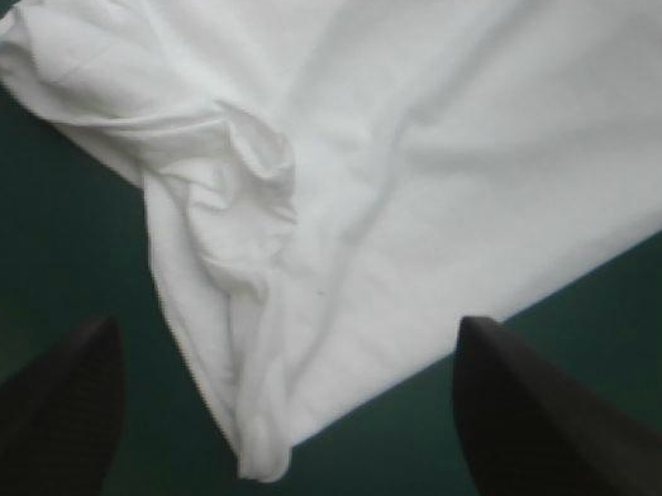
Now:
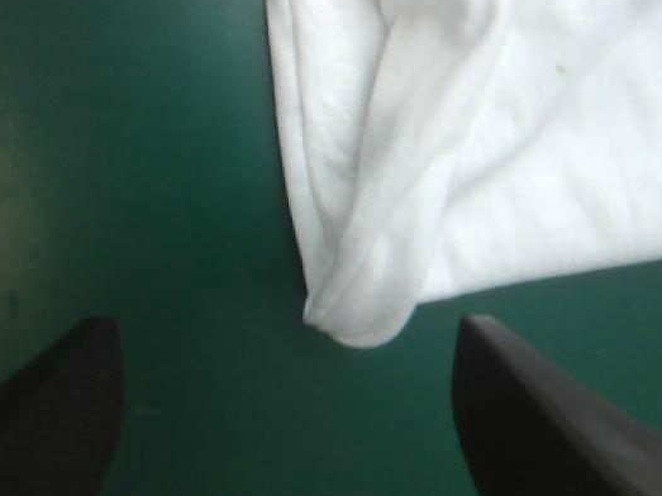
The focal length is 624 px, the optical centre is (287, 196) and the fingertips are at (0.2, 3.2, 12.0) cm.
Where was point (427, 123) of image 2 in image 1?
[255, 351]
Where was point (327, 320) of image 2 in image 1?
[250, 474]
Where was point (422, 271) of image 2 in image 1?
[284, 427]
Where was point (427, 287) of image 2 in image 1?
[298, 432]
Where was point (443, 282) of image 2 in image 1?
[309, 425]
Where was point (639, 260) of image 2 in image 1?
[414, 372]
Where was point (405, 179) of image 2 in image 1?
[256, 382]
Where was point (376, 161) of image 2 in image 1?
[241, 375]
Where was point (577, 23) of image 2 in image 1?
[319, 268]
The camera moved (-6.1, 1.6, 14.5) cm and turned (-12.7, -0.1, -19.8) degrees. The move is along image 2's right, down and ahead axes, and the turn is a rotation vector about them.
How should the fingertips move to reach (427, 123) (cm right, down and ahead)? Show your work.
Match in image 1: (255, 351)
Lens distortion: small
With the camera's turn undone = (255, 351) rotated by (12.7, 0.1, 19.8) degrees = (231, 193)
Shift in x = 231 − 427 = -196 px
Pixels from centre = 231 − 287 = -56 px
Depth = (focal length × move right − pixels from centre × move ahead) / shift = (624 × (-6.1) − (-56) × 14.5) / (-196) = (-3806.4 − (-812)) / (-196) = -2994.4 / (-196) = 15.3 cm
Right of the camera = (x − centre x) × depth / focal length = (427 − 287) × 15.3 / 624 = 3.4 cm
Down from the camera = (y − centre y) × depth / focal length = (123 − 196) × 15.3 / 624 = -1.8 cm
From the fingertips = (right, down, depth) − fingertips = (3.4, -1.8, 15.3) − (0.2, 3.2, 12.0) = (3.2, -5.0, 3.3) cm
Would the fingertips close on that exact spot? no
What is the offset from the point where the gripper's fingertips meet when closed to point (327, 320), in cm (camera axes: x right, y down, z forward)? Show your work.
Match in image 1: (250, 474)
Lens distortion: small
With the camera's turn undone = (250, 474) rotated by (12.7, 0.1, 19.8) degrees = (190, 297)
Shift in x = 190 − 327 = -137 px
Pixels from centre = 190 − 287 = -97 px
Depth = (focal length × move right − pixels from centre × move ahead) / shift = (624 × (-6.1) − (-97) × 14.5) / (-137) = (-3806.4 − (-1406.5)) / (-137) = -2399.9 / (-137) = 17.5 cm
Right of the camera = (x − centre x) × depth / focal length = (327 − 287) × 17.5 / 624 = 1.1 cm
Down from the camera = (y − centre y) × depth / focal length = (320 − 196) × 17.5 / 624 = 3.5 cm
From the fingertips = (right, down, depth) − fingertips = (1.1, 3.5, 17.5) − (0.2, 3.2, 12.0) = (0.9, 0.3, 5.5) cm
Would the fingertips close on that exact spot? no
